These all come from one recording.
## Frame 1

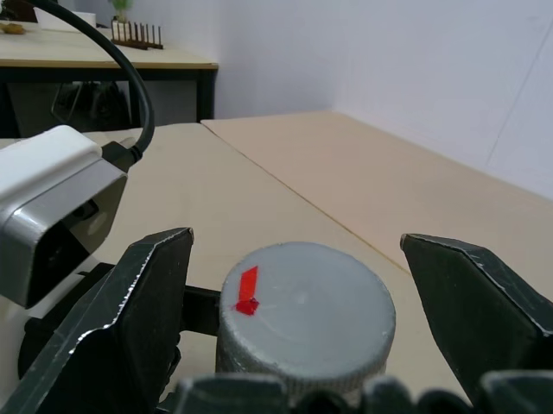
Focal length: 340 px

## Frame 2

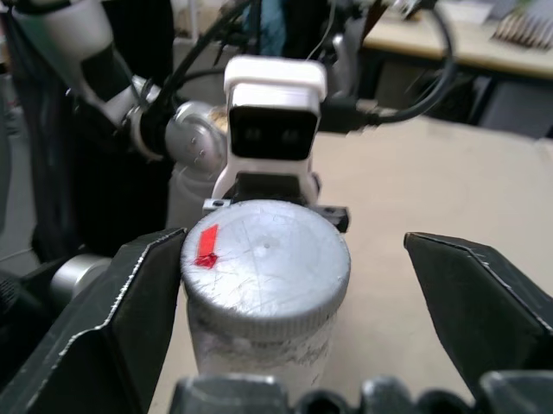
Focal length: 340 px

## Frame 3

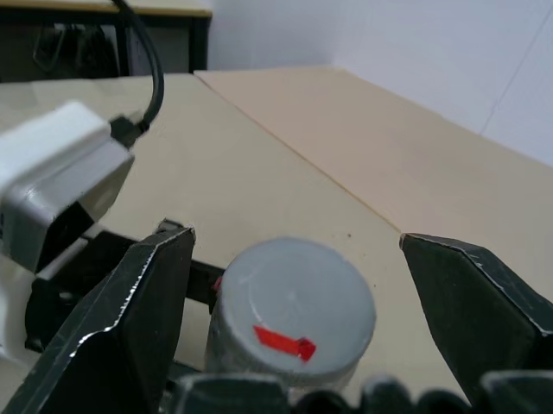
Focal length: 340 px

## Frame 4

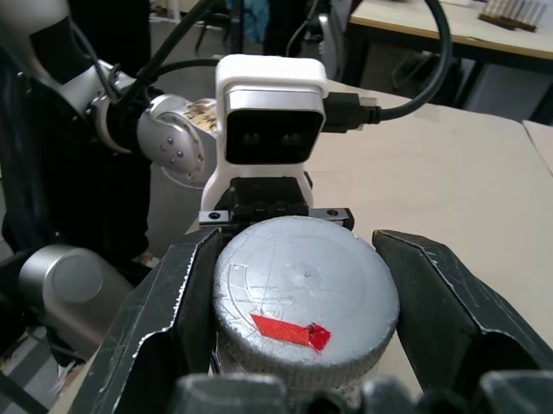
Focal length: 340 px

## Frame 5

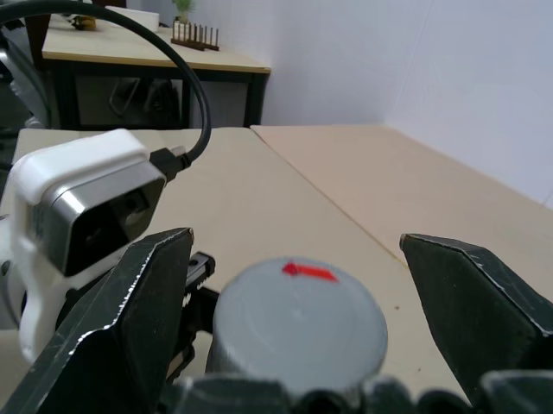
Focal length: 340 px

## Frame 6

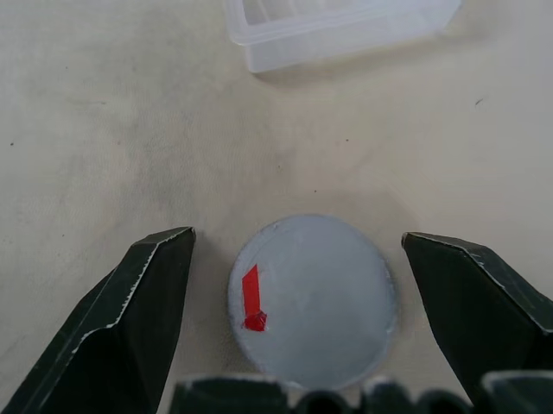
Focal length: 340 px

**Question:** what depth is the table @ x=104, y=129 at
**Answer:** 0.124 m

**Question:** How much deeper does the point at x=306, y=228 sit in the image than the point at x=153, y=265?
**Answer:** 0.028 m

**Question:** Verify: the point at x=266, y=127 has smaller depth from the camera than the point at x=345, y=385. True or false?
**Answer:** false

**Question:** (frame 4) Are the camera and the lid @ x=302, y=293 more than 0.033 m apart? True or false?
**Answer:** true

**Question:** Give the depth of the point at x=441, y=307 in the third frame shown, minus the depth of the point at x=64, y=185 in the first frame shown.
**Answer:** -0.024 m

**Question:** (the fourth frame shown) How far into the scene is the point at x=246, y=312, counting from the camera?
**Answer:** 0.075 m

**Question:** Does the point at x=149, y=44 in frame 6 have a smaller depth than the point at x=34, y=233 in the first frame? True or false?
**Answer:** false

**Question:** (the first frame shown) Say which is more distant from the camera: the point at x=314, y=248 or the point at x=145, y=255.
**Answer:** the point at x=314, y=248

